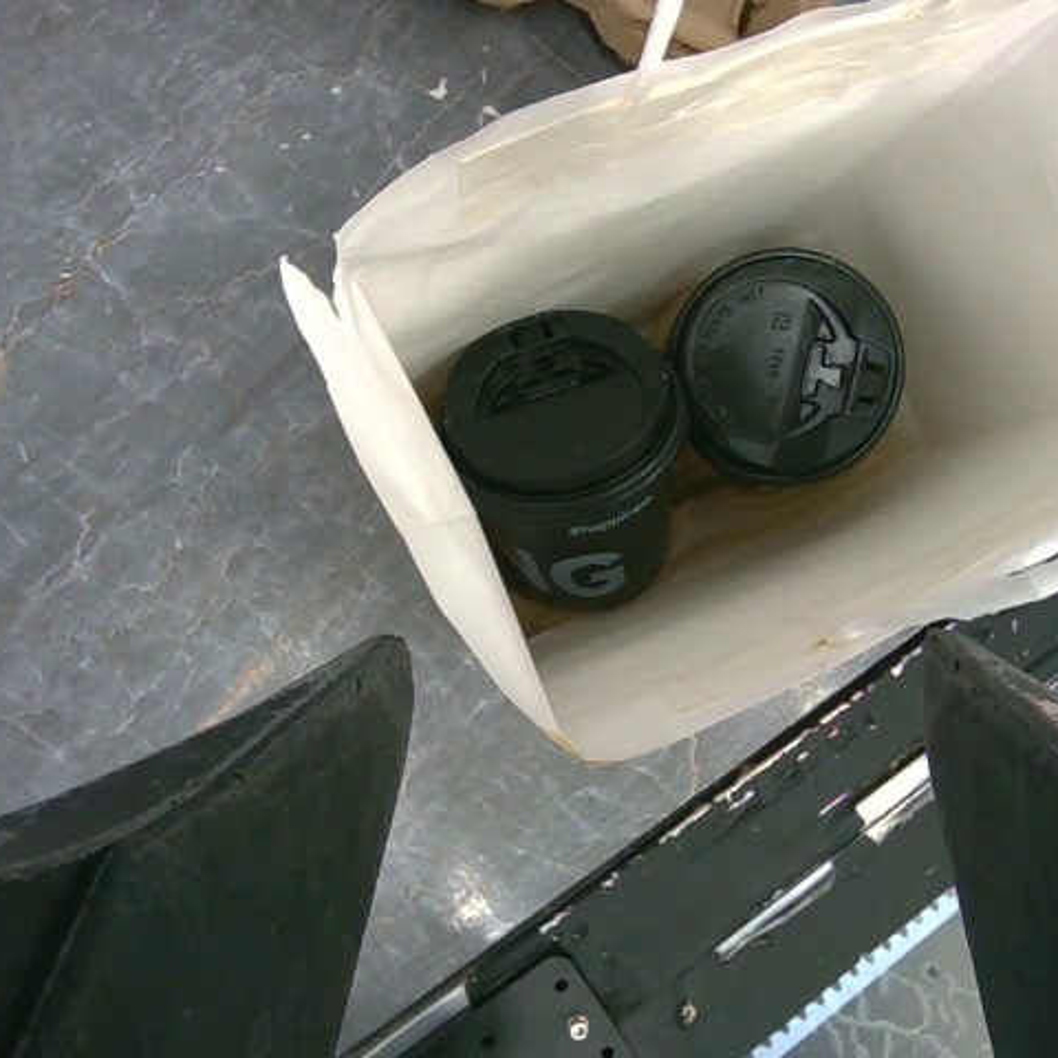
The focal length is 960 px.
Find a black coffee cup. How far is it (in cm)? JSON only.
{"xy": [565, 402], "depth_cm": 33.1}
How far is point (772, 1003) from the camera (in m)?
0.468
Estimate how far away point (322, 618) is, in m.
0.428
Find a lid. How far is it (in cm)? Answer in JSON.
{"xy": [785, 340], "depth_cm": 35.2}
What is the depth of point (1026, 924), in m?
0.105
